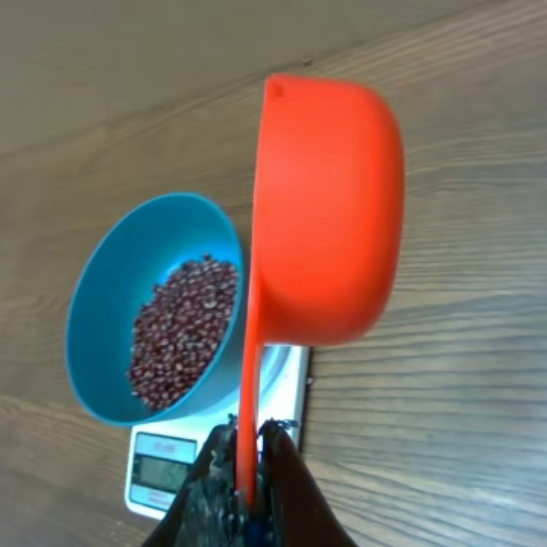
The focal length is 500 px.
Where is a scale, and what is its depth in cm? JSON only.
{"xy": [166, 441], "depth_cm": 39.6}
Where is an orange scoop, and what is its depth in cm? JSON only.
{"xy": [328, 196], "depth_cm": 9.3}
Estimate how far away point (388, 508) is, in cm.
30.9
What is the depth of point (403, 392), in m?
0.329
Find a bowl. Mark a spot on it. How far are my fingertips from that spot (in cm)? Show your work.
Where the fingertips would meet: pixel (260, 452), depth ≈ 9.5 cm
Bowl: pixel (177, 228), depth ≈ 40.0 cm
Forward = object depth - fingertip depth = 40.0 - 9.5 = 30.5 cm
Right of the fingertips ≈ -6.9 cm
Down from the fingertips ≈ -6.9 cm
Distance = √(forward² + right² + down²) = √(30.5² + (-6.9)² + (-6.9)²) = 32.0 cm
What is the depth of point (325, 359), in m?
0.369
